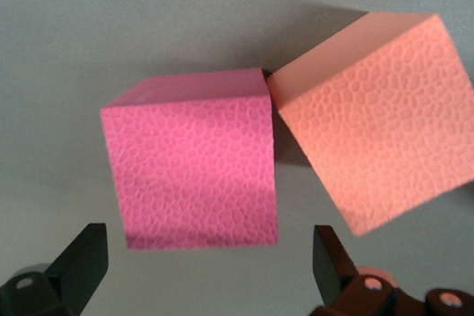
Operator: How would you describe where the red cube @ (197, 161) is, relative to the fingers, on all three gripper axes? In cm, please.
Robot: Left 0.2cm, up 4.7cm, back 3.4cm
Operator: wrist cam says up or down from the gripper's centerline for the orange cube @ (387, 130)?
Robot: Up
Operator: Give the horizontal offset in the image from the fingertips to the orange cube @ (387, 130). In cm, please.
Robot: Right 6.4cm
